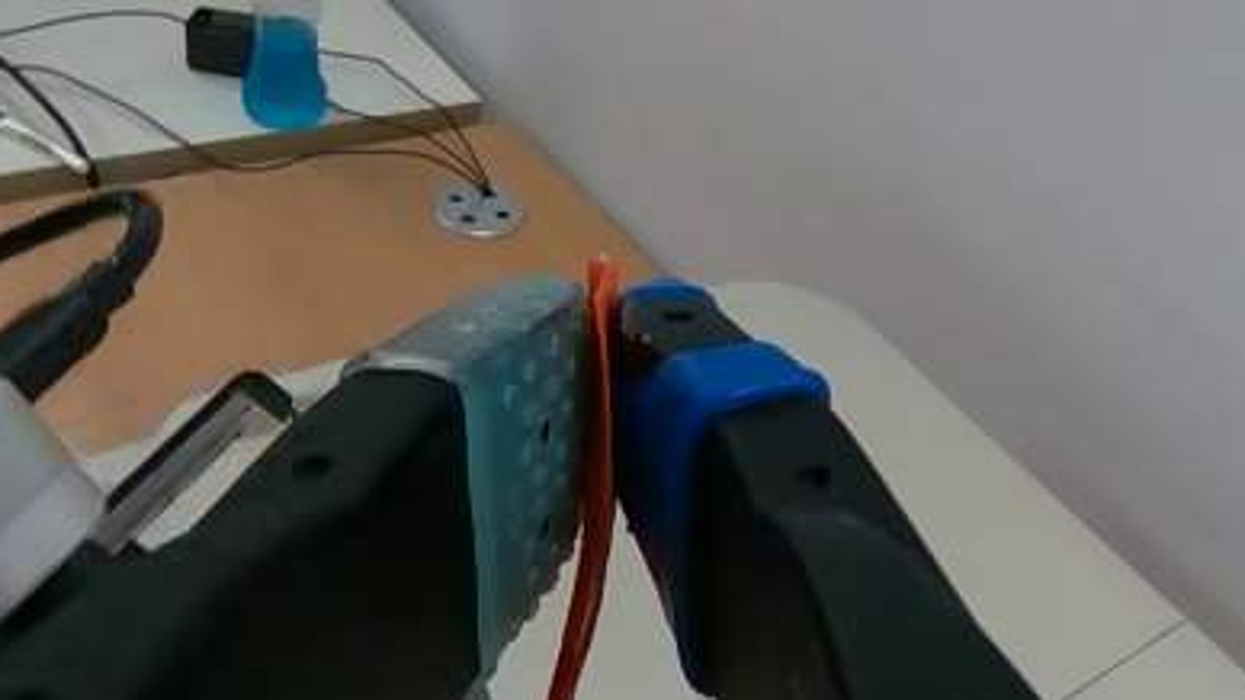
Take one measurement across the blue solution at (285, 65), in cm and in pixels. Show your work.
Real span ≈ 9.0 cm
Endpoints: (285, 20), (285, 130)
Apparent span = 130 - 20 = 110 px
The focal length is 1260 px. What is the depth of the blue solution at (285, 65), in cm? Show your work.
Depth = focal length × real span / apparent span = 1260 × 9.0 / 110 = 103.1 cm
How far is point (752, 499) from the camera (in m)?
0.088
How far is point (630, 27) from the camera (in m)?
0.973
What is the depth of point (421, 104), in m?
1.118
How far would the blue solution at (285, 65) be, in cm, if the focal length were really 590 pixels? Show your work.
Depth = focal length × real span / apparent span = 590 × 9.0 / 110 = 48.3 cm
